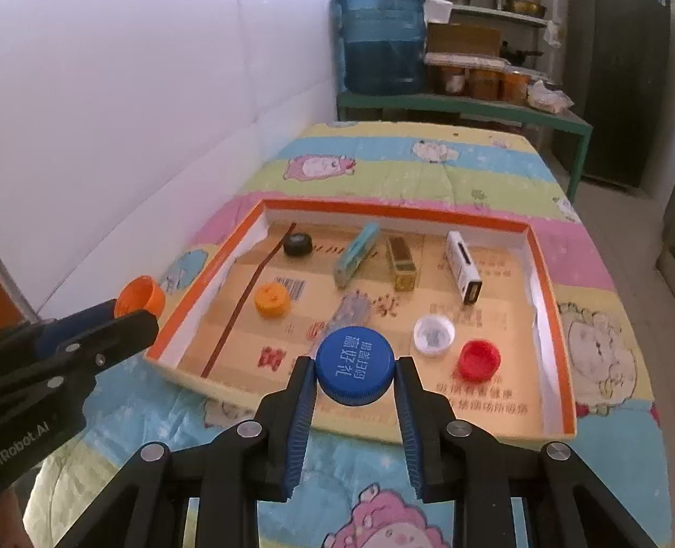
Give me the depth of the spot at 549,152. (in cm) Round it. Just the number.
181
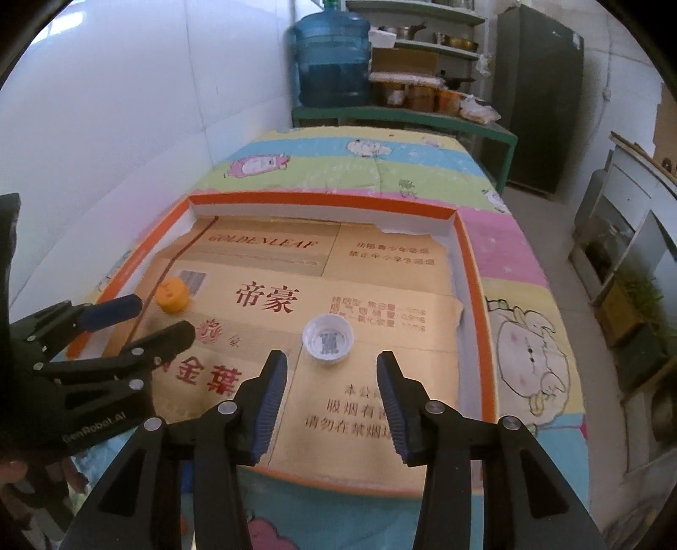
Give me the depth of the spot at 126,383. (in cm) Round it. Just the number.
8
